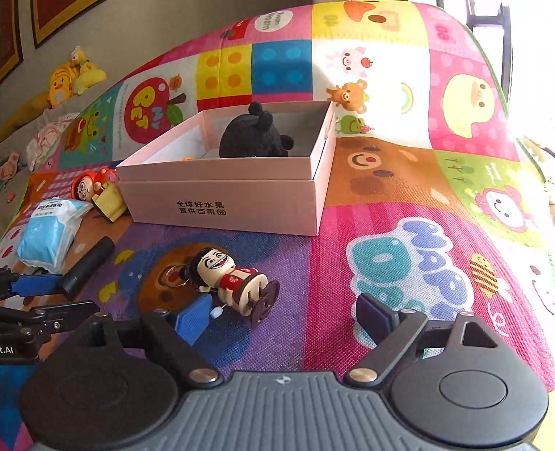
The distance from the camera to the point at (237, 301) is fifteen centimetres.
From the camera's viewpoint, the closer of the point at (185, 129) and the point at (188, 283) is the point at (188, 283).
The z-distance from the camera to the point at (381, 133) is forty-one centimetres.
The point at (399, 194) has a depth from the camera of twenty-five centimetres.
